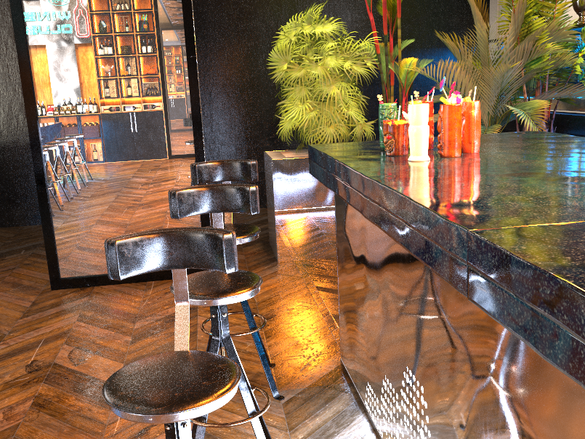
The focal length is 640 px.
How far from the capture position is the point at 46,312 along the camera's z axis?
14.8ft

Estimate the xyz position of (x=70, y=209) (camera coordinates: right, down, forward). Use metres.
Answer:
(-1.68, -0.07, 4.93)

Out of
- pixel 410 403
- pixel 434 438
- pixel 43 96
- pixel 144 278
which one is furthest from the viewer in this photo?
pixel 144 278

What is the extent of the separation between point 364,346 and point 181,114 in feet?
9.01

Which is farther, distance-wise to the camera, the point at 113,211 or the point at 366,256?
the point at 113,211

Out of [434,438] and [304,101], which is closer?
[434,438]

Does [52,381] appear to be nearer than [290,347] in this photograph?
Yes

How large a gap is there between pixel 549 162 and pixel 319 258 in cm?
344

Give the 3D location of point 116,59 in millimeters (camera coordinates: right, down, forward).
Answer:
(-1284, -1170, 4767)

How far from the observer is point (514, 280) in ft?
3.53

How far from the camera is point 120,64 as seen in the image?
4.78 meters

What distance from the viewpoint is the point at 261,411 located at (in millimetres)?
2279

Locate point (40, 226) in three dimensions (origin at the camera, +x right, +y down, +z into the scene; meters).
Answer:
(-2.91, 0.08, 7.52)

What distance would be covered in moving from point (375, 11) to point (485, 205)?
6.62m

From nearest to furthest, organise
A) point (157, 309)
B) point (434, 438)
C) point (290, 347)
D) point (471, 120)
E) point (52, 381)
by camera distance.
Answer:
point (434, 438) < point (471, 120) < point (52, 381) < point (290, 347) < point (157, 309)

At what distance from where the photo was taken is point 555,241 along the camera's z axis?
1.15 metres

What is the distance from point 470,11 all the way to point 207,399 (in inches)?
291

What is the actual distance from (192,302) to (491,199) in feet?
3.43

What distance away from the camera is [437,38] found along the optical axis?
7.80m

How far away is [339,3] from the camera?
7.57m

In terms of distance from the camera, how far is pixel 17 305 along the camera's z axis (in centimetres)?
469

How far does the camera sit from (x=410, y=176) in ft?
6.58

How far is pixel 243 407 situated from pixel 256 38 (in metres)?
5.41
